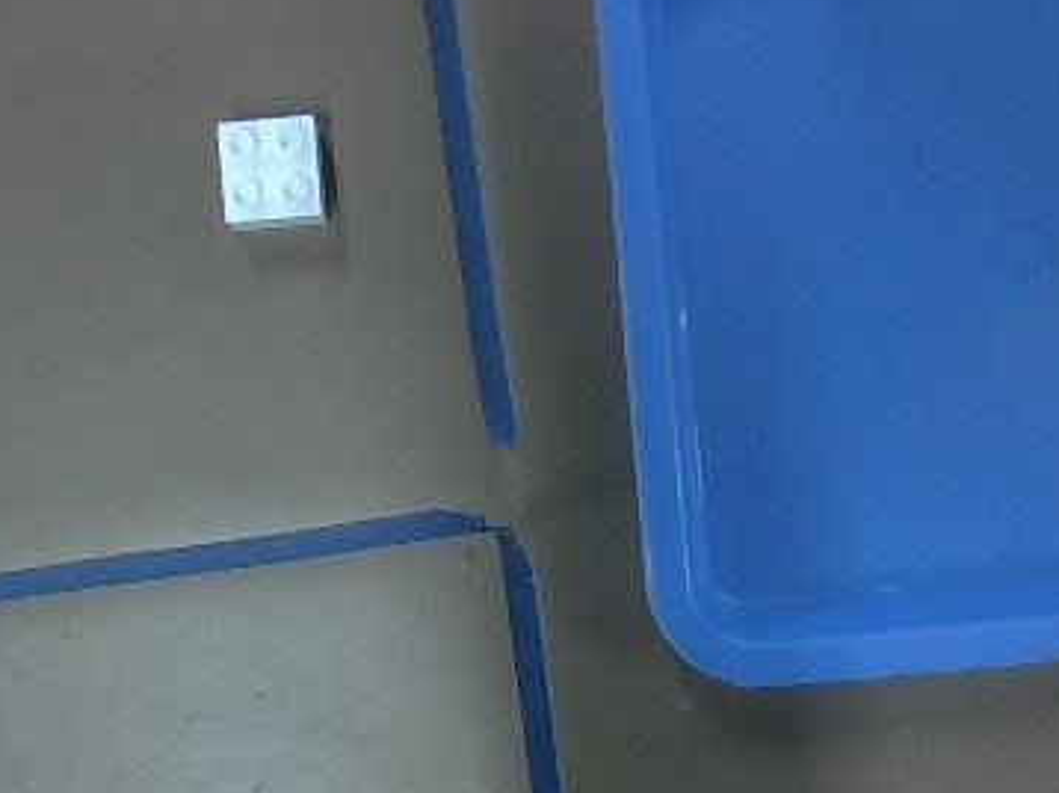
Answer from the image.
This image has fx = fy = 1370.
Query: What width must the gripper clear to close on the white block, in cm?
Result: About 3.2 centimetres.
